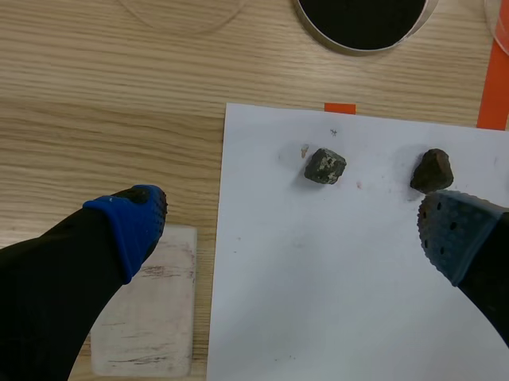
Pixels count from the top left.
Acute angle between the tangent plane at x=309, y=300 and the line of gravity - 89°
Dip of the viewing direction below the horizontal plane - 81°
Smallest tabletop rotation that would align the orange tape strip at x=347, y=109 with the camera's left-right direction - 1°
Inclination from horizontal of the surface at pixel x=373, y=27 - 6°
